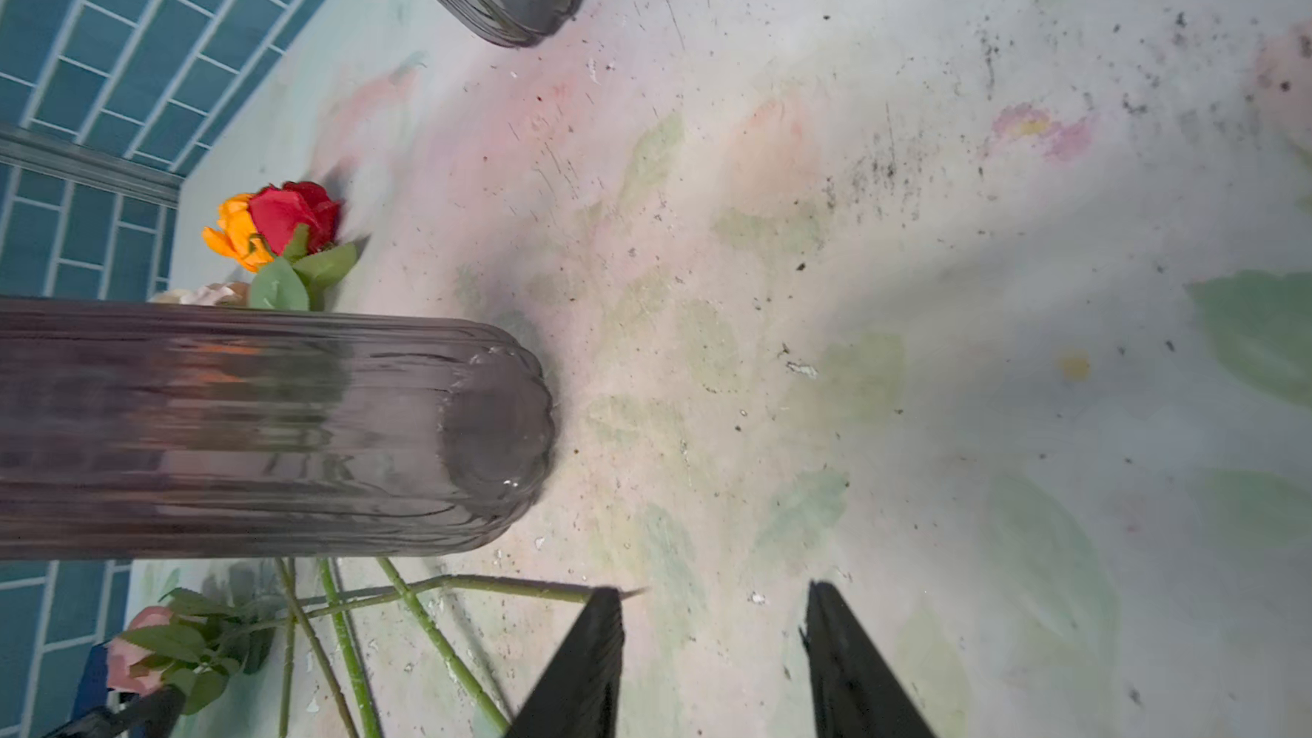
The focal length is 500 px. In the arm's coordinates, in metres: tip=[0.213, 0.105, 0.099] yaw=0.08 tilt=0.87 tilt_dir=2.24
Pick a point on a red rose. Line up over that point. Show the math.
Red rose: pixel (293, 204)
Going straight down, the gripper lands at: (850, 538)
Error right in the picture: about -0.391 m
Error up in the picture: about 0.195 m
Picture right, in the arm's axes = (cos(yaw), sin(yaw)) = (cos(0.08), sin(0.08)) = (0.997, 0.080)
Picture up, in the arm's axes = (-sin(yaw), cos(yaw)) = (-0.080, 0.997)
Move = error right * picture right + error up * picture up = -0.391 * (0.997, 0.080) + 0.195 * (-0.080, 0.997) = (-0.405, 0.163) m
New position = tip + move = (0.213, 0.105) + (-0.405, 0.163) = (-0.192, 0.268) m
Length of the move = sqrt((-0.405)^2 + 0.163^2) = 0.437 m
Lined up to begin with (within 0.02 m)? 0.437 >= 0.02, so no
